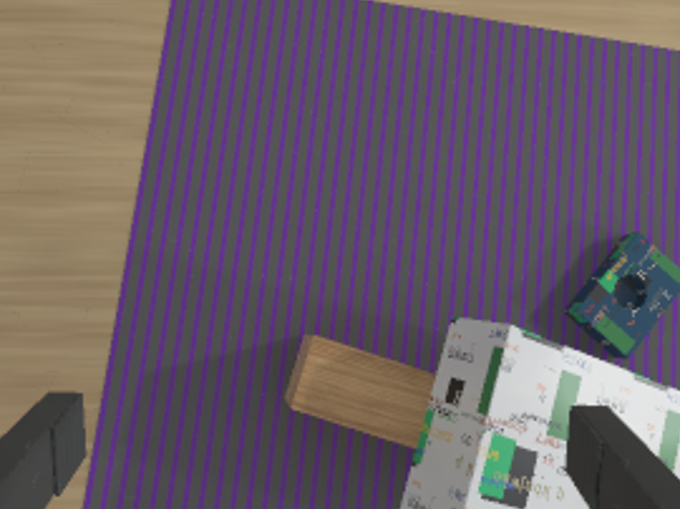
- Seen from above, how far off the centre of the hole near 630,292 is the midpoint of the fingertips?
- 23.3 cm
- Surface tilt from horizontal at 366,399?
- 0°
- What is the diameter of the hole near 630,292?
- 2.2 cm
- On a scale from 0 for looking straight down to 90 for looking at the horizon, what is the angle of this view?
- 11°
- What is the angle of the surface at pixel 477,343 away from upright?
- 19°
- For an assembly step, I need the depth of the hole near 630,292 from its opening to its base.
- 1.0 cm
